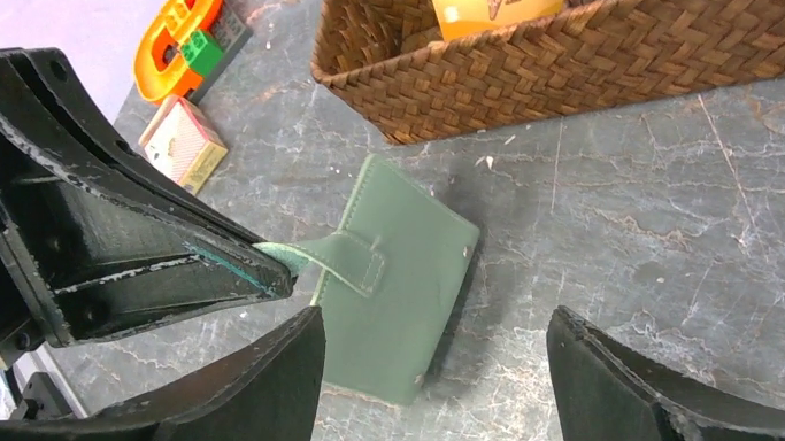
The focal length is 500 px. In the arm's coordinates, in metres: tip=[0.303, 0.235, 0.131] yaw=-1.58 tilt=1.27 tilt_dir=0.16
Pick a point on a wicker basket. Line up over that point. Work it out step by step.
Wicker basket: at (600, 52)
Spot straight below the gripper: (556, 362)
Gap right in the image ~ 0.048 m
Gap up in the image ~ 0.129 m
Image right, in the arm's axes = (cos(yaw), sin(yaw)) = (cos(-1.58), sin(-1.58)) = (-0.009, -1.000)
Image up, in the arm's axes = (-sin(yaw), cos(yaw)) = (1.000, -0.009)
Move = gap right * image right + gap up * image up = 0.048 * (-0.009, -1.000) + 0.129 * (1.000, -0.009) = (0.129, -0.049) m
Goal = tip + move = (0.303, 0.235) + (0.129, -0.049) = (0.432, 0.186) m
Length of the move = sqrt(0.129**2 + (-0.049)**2) = 0.138 m
Already lined up (within 0.02 m)? 0.138 >= 0.02, so no
